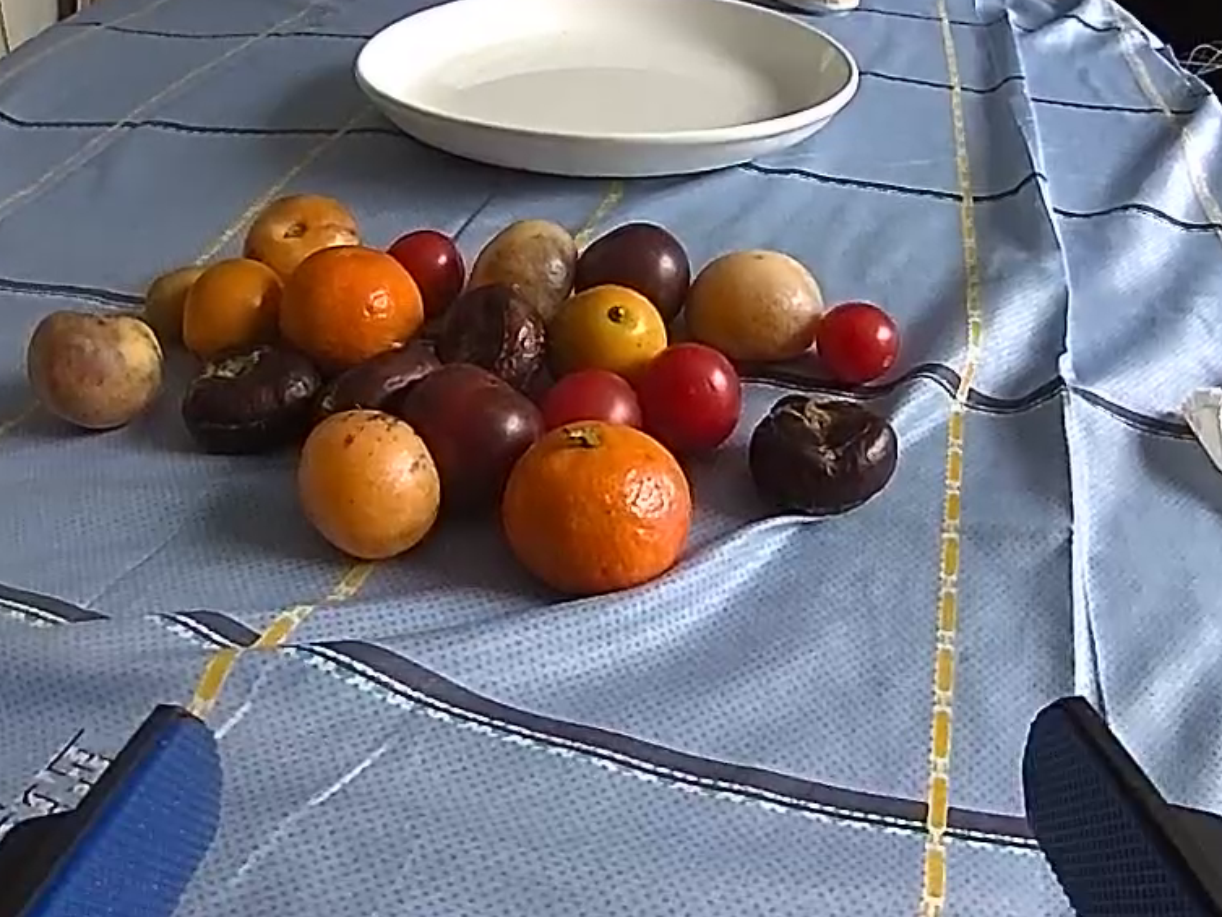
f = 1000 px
Seen from the camera, is the motion right or left when the hand shifts sideways from where the big orange near x=599, y=505 is to where the brownish round fruit near x=364, y=469 is?
Answer:
left
If the image is given a quarter turn counterclockwise, would the big orange near x=599, y=505 end up below or above the brownish round fruit near x=364, y=469?
Answer:
above
